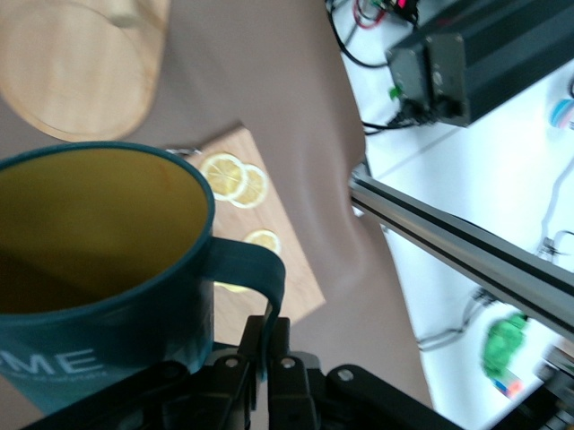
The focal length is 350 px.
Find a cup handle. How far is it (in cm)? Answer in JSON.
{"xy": [238, 263], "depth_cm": 11.6}
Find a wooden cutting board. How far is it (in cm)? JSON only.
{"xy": [81, 60], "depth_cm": 33.4}
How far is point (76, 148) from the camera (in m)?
0.135
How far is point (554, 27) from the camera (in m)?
0.452
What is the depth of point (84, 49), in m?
0.331
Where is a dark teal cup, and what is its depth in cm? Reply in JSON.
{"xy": [112, 260], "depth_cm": 16.5}
